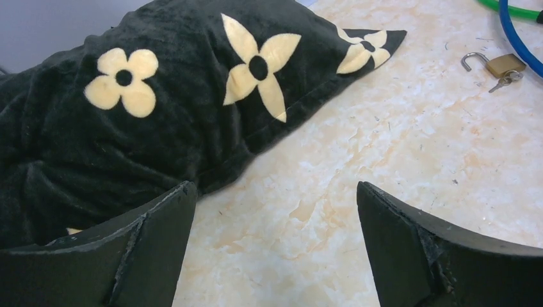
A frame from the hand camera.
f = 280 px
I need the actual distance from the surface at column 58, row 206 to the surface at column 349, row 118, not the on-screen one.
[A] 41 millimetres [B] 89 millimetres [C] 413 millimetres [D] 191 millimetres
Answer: C
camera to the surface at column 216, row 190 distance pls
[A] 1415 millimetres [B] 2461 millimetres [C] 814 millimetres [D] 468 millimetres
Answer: D
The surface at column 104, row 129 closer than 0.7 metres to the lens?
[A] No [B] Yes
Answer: B
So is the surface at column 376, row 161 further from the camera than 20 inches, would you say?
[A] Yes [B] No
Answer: B
